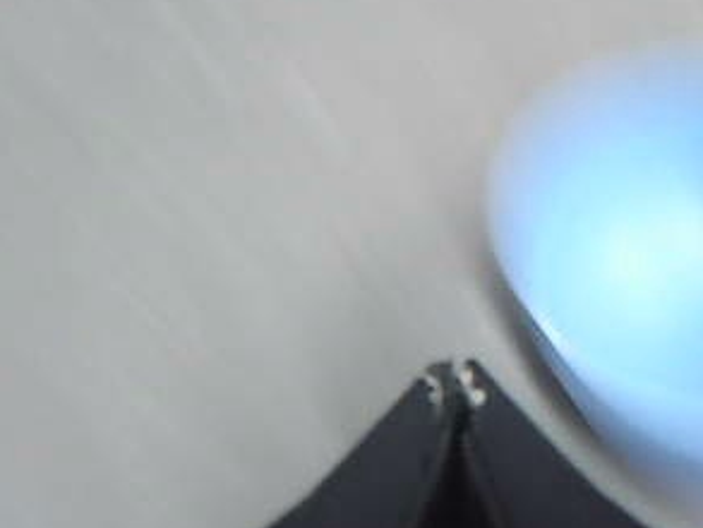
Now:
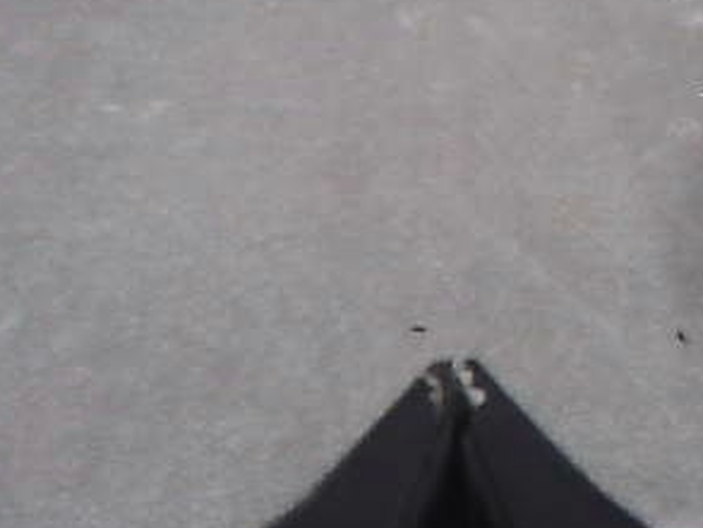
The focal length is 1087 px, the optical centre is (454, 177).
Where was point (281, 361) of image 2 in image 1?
out of view
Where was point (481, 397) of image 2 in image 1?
on the gripper
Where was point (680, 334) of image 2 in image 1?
hidden
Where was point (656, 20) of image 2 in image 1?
[279, 124]
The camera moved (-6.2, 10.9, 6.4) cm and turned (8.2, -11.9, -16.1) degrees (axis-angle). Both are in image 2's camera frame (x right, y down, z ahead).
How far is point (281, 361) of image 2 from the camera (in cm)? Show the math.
Match in image 1: out of view, so can't triangulate
Estimated depth ≈ 29.6 cm
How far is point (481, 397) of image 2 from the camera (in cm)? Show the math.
Match in image 1: it moves with the camera, so can't triangulate
Estimated depth ≈ 11.9 cm
